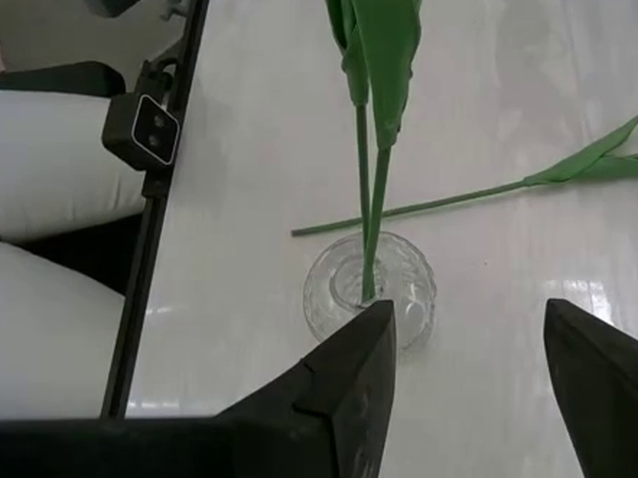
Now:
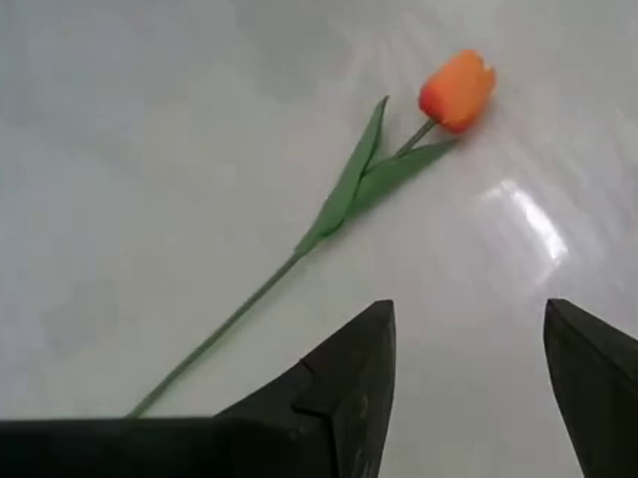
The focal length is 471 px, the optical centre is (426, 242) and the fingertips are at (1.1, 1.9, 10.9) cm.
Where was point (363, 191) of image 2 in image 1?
[595, 167]
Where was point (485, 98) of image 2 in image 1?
out of view
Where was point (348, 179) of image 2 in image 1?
[587, 155]
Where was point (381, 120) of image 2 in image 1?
[633, 129]
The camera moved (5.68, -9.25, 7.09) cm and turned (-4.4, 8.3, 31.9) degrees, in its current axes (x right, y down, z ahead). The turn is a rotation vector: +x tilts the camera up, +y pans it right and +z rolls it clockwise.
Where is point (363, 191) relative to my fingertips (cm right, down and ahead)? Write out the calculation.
In image 1: (595, 167)
Lens distortion: small
Corrected for the turn = (595, 167) rotated by (4.4, -8.3, -31.9) degrees = (454, 75)
Shift in y = 75 - 191 = -116 px
Pixels from centre = 75 - 242 = -167 px
Depth = (focal length * move down - pixels from centre * move ahead) / shift = (471 * (-9.25) - (-167) * 7.09) / (-116) = (-4356.75 - (-1184.03)) / (-116) = -3172.72 / (-116) = 27.4 cm
Right of the camera = (x - centre x) * depth / focal length = (363 - 426) * 27.4 / 471 = -3.7 cm
Down from the camera = (y - centre y) * depth / focal length = (191 - 242) * 27.4 / 471 = -3.0 cm
From the fingertips = (right, down, depth) - fingertips = (-3.7, -3.0, 27.4) - (1.1, 1.9, 10.9) = (-4.8, -4.9, 16.5) cm
Is that point where the fingertips would close? no
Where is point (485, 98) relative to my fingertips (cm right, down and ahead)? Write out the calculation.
In image 1: out of view, so can't triangulate
Estimated depth: about 26.6 cm
Right of the camera = (x - centre x) * depth / focal length = (485 - 426) * 26.6 / 471 = 3.3 cm
Down from the camera = (y - centre y) * depth / focal length = (98 - 242) * 26.6 / 471 = -8.1 cm
From the fingertips = (right, down, depth) - fingertips = (3.3, -8.1, 26.6) - (1.1, 1.9, 10.9) = (2.2, -10.0, 15.7) cm
Is that point where the fingertips would close? no
